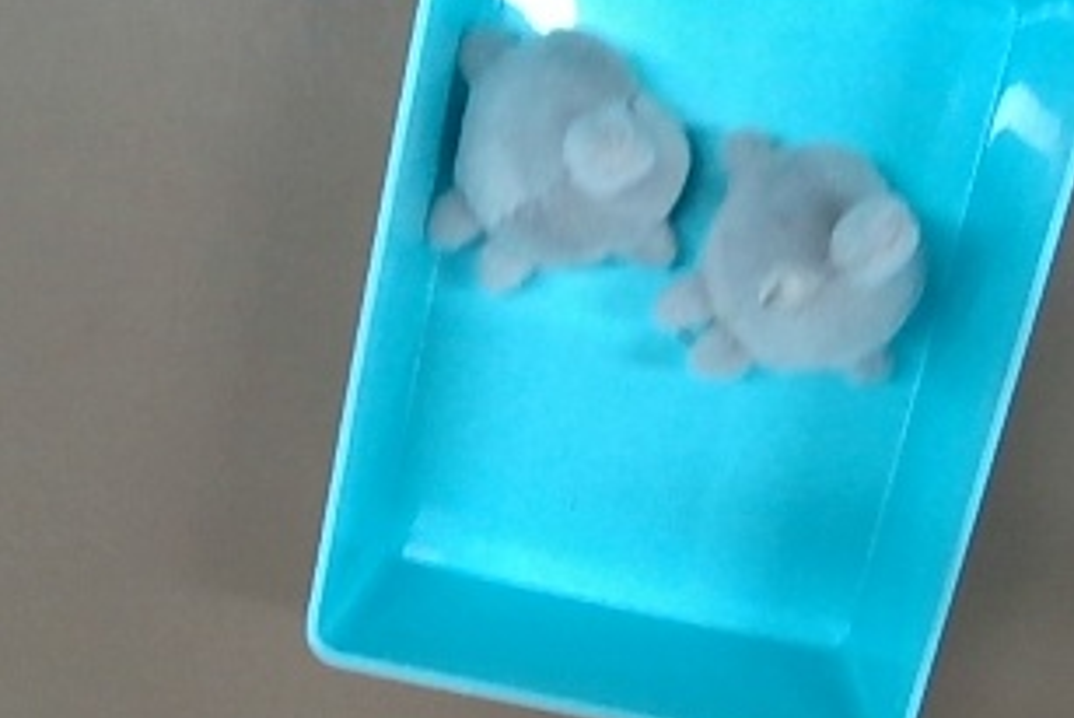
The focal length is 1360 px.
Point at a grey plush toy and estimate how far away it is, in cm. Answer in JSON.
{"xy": [575, 155], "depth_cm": 49.4}
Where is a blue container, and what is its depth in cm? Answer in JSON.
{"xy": [575, 523], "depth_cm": 62.2}
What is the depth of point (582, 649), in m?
0.582
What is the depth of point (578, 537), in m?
0.624
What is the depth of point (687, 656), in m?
0.596
